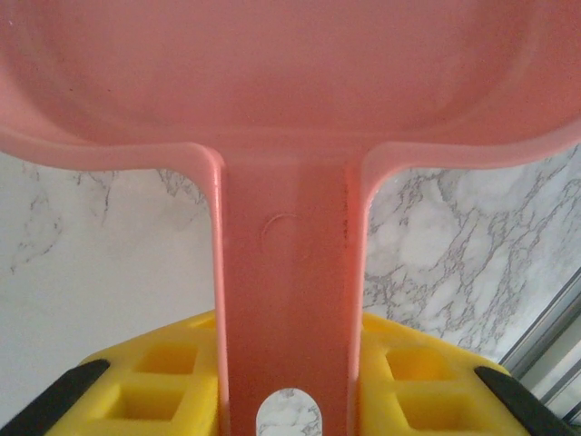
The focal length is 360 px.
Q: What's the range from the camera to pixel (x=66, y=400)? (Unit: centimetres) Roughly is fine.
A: Close to 6 cm.
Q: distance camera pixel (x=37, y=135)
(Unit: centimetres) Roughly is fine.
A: Depth: 7 cm.
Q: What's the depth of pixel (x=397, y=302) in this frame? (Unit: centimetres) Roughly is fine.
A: Pixel (x=397, y=302) sits about 16 cm away.
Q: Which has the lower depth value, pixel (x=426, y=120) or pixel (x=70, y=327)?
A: That's pixel (x=426, y=120).
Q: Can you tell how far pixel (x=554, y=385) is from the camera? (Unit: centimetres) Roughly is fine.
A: Around 21 cm.
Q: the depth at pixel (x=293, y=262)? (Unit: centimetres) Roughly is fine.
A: Depth: 6 cm.
